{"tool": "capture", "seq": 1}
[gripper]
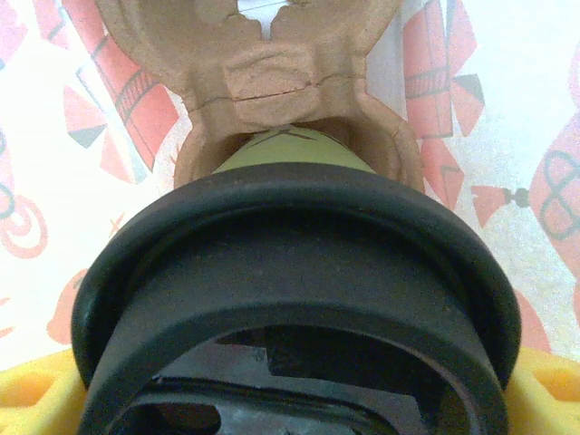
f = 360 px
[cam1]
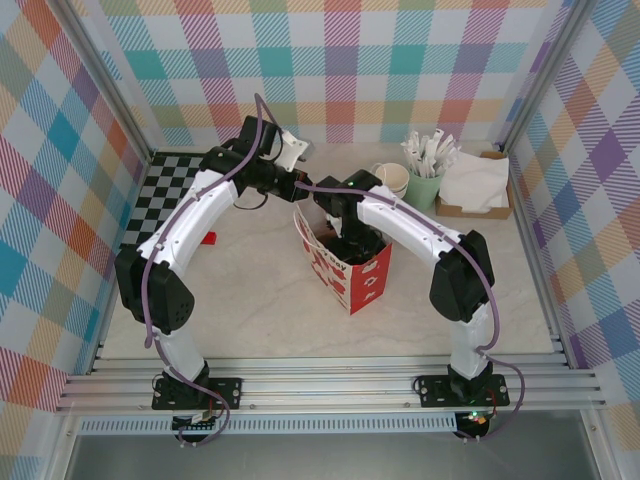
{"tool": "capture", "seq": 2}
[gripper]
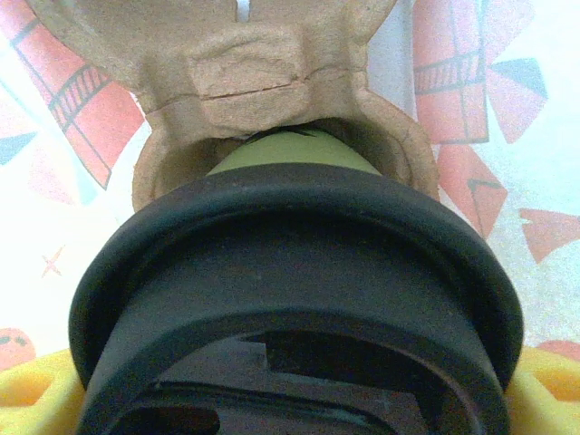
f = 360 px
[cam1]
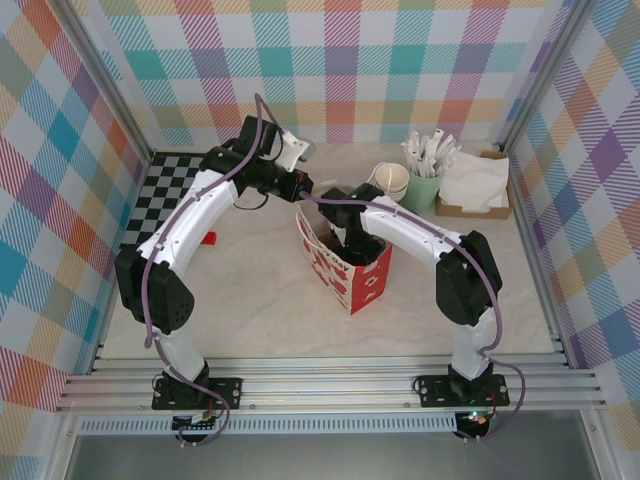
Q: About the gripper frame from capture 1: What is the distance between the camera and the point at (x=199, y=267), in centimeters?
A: 6.0 cm
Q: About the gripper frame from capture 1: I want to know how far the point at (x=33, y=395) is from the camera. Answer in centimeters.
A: 6.9 cm
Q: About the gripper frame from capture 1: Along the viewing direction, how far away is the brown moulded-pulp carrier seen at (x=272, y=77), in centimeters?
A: 14.1 cm
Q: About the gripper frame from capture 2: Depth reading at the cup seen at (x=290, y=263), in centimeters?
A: 5.5 cm
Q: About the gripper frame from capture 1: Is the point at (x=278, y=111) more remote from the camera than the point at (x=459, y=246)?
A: yes
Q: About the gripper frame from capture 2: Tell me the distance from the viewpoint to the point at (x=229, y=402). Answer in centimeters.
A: 6.5 cm
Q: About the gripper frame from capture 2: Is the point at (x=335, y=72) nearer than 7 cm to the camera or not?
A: no
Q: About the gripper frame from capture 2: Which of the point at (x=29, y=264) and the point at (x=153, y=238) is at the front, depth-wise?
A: the point at (x=153, y=238)
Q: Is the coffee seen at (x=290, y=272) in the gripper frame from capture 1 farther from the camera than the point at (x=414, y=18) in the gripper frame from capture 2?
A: no
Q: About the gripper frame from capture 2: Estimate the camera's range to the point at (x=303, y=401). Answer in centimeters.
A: 6.6 cm
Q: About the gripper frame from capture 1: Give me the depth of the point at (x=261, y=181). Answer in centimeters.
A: 5.9 cm
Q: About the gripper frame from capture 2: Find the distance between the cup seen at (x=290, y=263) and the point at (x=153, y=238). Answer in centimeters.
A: 2.6 cm
